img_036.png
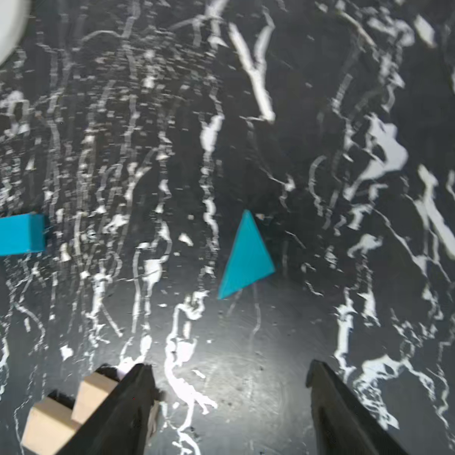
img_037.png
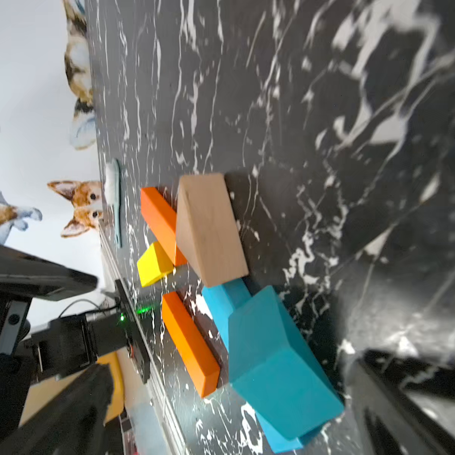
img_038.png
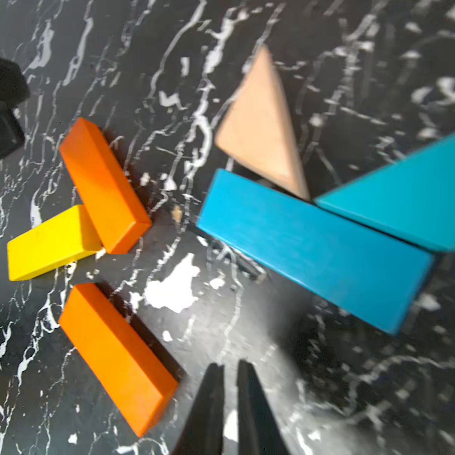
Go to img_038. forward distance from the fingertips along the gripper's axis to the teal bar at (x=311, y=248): 25 millimetres
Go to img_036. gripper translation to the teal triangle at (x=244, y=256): Right 7 millimetres, then up 3 millimetres, then forward 73 millimetres
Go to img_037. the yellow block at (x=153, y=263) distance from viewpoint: 254 millimetres
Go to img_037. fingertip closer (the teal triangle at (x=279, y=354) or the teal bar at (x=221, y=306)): The teal triangle
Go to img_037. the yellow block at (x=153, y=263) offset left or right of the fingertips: Left 80 millimetres
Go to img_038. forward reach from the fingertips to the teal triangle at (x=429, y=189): 9 millimetres
